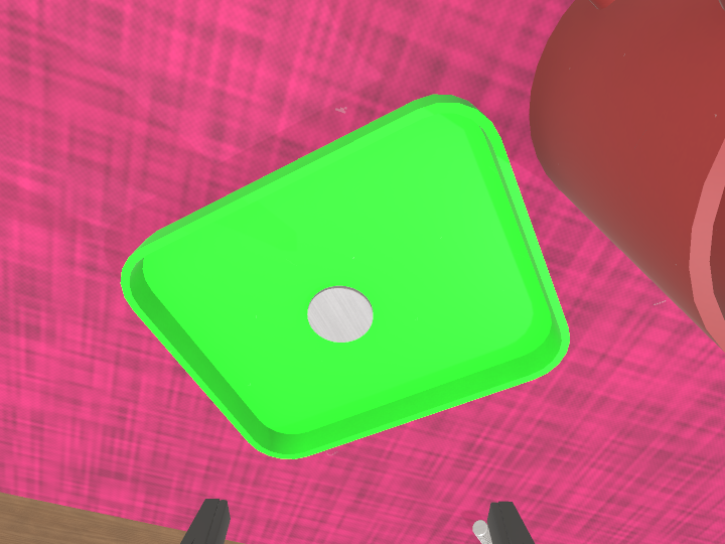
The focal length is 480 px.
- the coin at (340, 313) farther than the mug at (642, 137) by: 9 cm.
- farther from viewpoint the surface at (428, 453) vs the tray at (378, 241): The surface at (428, 453).
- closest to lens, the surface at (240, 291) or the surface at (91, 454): The surface at (240, 291).
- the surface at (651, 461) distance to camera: 22 cm.
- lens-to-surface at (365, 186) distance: 15 cm.
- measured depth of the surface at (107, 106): 15 cm.
